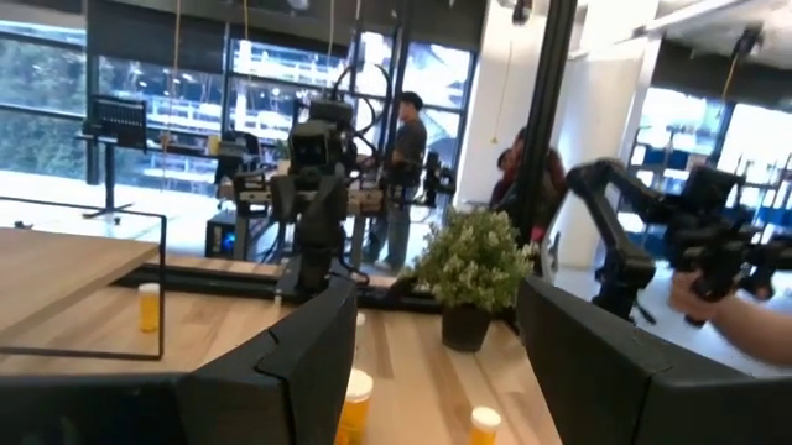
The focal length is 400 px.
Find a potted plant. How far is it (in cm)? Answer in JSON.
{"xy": [472, 267], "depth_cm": 54.0}
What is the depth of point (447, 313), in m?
0.615
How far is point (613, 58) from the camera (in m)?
3.816
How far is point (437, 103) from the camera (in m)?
4.068
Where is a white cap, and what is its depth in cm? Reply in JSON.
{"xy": [361, 382], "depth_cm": 38.7}
